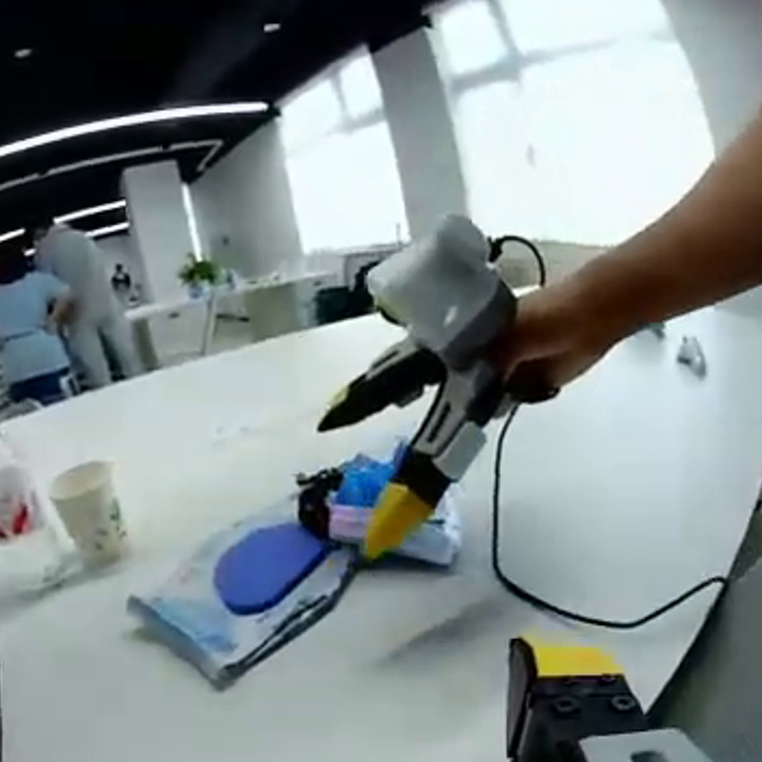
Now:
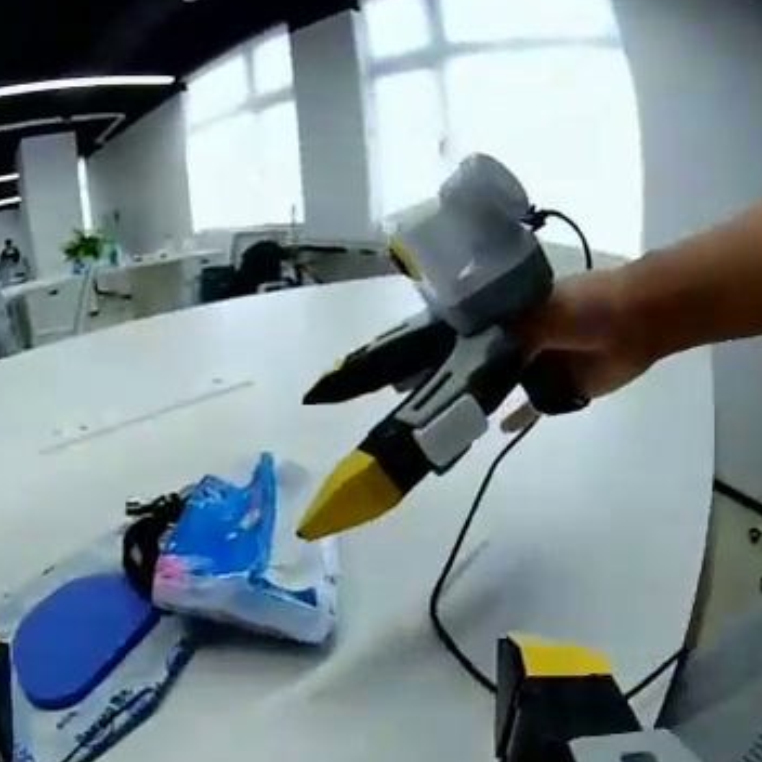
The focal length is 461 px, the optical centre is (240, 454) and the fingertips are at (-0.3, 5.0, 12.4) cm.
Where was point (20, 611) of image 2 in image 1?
[215, 552]
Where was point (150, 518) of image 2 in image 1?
[313, 487]
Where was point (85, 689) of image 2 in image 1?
[277, 598]
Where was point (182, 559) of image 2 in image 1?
[350, 506]
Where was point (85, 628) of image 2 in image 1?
[274, 558]
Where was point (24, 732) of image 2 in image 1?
[227, 630]
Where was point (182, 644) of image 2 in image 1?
[350, 565]
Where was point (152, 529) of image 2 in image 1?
[317, 494]
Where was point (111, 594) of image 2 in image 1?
[293, 535]
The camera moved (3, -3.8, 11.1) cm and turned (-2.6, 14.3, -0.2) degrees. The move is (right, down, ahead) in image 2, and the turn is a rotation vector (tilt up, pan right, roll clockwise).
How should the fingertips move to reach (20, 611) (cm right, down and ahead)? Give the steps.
In image 1: (215, 552)
Lens distortion: too large to triangulate
Depth by eye ≈ 26.6 cm
Right of the camera ≈ -14.5 cm
Down from the camera ≈ 10.3 cm
From the fingertips = (right, down, depth) − fingertips = (-14.5, 10.3, 26.6) − (-0.3, 5.0, 12.4) = (-14.2, 5.3, 14.2) cm
If I closed now, would that point be between the fingertips? no
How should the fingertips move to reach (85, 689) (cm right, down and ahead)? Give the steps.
In image 1: (277, 598)
Lens distortion: too large to triangulate
Depth by eye ≈ 21.7 cm
Right of the camera ≈ -8.4 cm
Down from the camera ≈ 12.8 cm
From the fingertips = (right, down, depth) − fingertips = (-8.4, 12.8, 21.7) − (-0.3, 5.0, 12.4) = (-8.1, 7.8, 9.3) cm
If I closed now, would that point be between the fingertips? no
